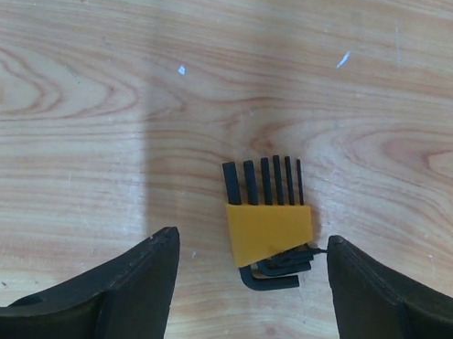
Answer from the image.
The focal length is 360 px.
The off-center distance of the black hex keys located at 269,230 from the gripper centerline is 0.7cm to the right.
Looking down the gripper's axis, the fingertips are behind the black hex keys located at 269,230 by 0.5cm.
